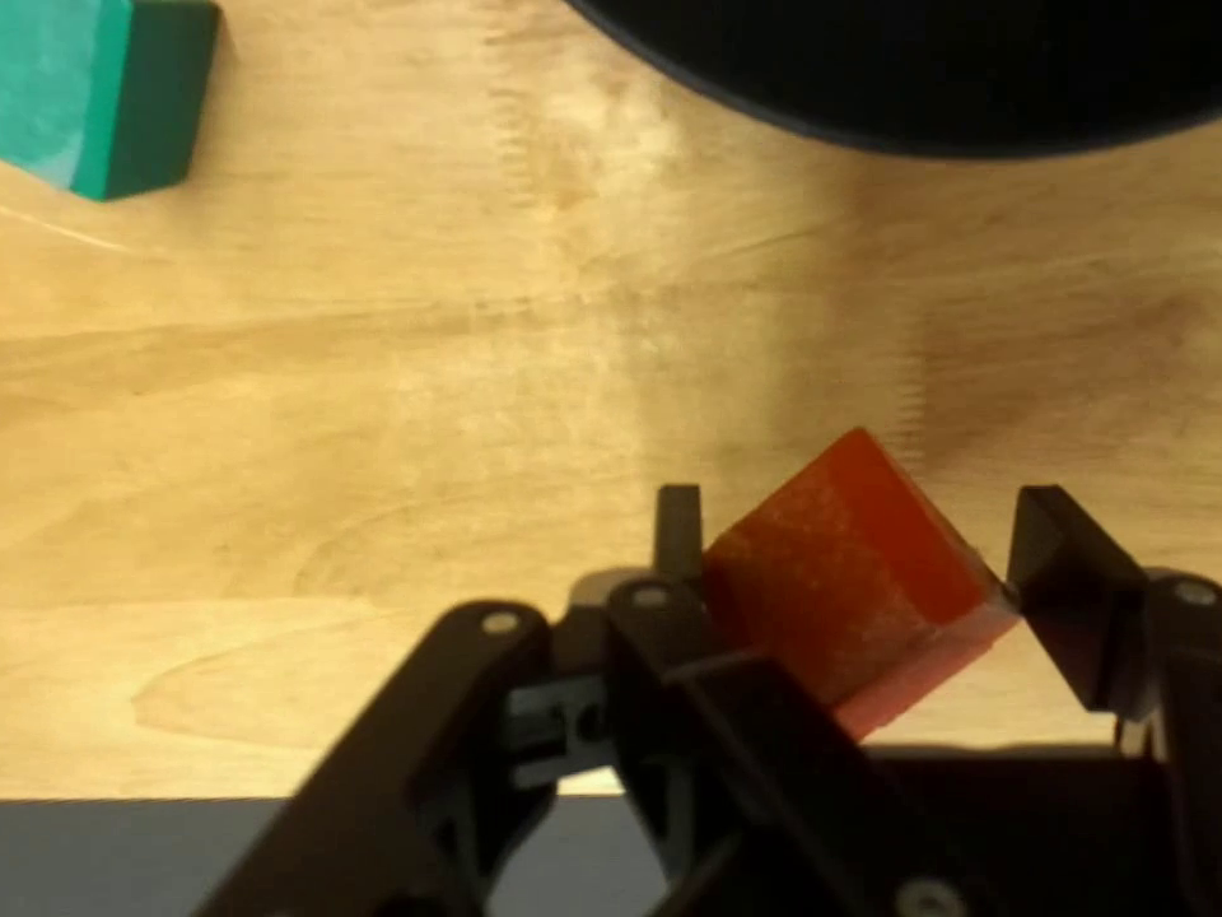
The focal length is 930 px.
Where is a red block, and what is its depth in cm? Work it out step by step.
Location: (850, 587)
Edges: (771, 495), (931, 691)
Apparent size = √((931 - 771)² + (691 - 495)²) = 253 px
True size ≈ 3.8 cm
Depth = focal length · true size / apparent size = 930 · 3.8 / 253 = 14.0 cm
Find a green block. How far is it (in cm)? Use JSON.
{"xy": [65, 80], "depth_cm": 17.0}
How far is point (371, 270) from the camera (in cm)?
20.9
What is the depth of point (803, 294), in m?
0.202
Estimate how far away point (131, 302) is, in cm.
21.9
